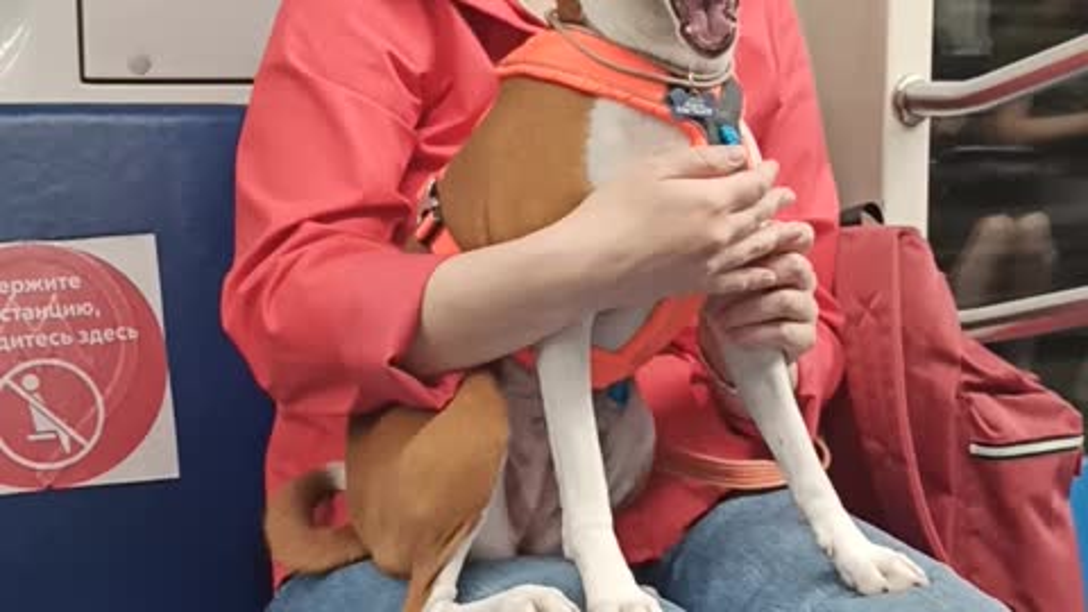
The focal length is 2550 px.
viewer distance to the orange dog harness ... 5.1 ft
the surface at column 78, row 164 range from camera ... 6.3 ft
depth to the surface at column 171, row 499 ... 6.4 ft
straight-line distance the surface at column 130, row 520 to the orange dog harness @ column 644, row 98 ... 2.0 ft
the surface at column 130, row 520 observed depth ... 6.3 ft
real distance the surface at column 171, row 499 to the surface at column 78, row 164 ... 0.9 ft
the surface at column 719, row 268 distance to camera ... 5.2 ft
